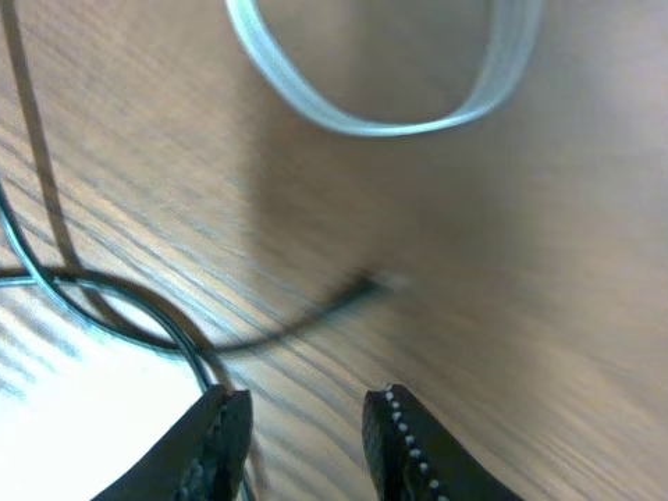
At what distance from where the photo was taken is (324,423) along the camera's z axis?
0.182 m

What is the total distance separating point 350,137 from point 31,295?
13.1 centimetres

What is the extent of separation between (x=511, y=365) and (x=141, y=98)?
0.598 feet

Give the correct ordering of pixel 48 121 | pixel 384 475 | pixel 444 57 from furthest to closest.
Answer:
pixel 444 57, pixel 48 121, pixel 384 475

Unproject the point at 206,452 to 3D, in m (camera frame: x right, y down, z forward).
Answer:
(-0.021, 0.034, 0.074)

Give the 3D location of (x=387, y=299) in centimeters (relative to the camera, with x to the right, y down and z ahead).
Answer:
(2.1, 2.0, 18.3)

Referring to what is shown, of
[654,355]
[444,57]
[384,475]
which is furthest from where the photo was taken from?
[654,355]

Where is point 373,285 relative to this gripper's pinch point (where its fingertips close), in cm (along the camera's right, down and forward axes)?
(2.2, -2.0, 8.6)

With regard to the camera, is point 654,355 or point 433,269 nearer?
point 433,269

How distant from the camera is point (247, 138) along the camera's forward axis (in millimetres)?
168

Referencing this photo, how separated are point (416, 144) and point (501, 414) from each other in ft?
0.393

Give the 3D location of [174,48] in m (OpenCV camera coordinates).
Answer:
(-0.058, -0.073, 0.160)

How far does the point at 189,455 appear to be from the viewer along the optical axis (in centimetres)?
6.5

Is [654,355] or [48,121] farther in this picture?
[654,355]

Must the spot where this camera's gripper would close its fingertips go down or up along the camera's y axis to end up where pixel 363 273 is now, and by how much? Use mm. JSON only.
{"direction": "up", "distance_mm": 25}

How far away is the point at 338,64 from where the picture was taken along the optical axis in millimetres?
172

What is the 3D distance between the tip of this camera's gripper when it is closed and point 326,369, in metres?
0.086

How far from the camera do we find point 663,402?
0.699ft

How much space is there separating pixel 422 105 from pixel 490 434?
14.1 centimetres

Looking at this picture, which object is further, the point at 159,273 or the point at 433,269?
the point at 433,269

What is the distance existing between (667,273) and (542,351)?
68 millimetres

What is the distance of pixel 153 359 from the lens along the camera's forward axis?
0.166 m

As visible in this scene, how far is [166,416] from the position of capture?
16.8 centimetres

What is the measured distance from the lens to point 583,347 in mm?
203

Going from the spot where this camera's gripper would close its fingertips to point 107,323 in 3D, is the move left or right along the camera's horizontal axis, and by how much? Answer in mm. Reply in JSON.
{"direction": "left", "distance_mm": 77}

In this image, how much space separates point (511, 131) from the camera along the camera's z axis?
0.188 metres

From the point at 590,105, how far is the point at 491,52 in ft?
0.161
